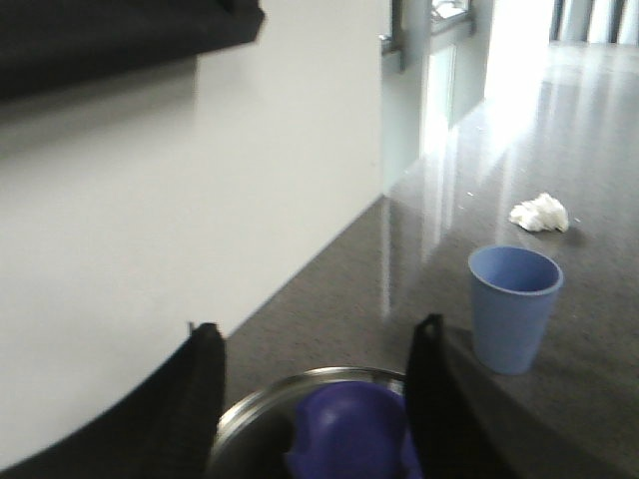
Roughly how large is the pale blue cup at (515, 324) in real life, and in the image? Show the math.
Real span: about 12.2 cm
Edges: (515, 246), (515, 373)
Span in pixels = 373 - 246 = 127 px
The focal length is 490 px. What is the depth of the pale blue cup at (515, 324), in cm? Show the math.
Distance from the camera = focal length * real span / span in pixels = 490 * 12.2 / 127 = 47.1 cm
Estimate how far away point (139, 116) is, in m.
0.379
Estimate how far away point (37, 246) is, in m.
0.331
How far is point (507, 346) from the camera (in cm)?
46.0
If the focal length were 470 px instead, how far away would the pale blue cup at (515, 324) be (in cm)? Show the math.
Distance from the camera = focal length * real span / span in pixels = 470 * 12.2 / 127 = 45.1 cm
